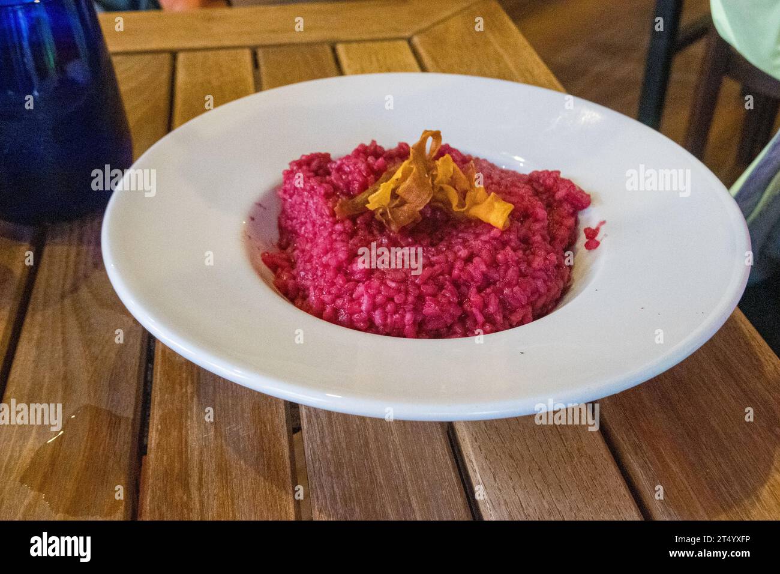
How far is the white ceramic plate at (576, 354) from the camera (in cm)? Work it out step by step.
Endpoints: (101, 253), (752, 253)
Actual size ≈ 30.6 cm
Size in pixels = 752 - 101 = 651 px
Focal length ≈ 660 px
Depth = focal length × actual size / size in pixels = 660 × 30.6 / 651 = 31.0 cm
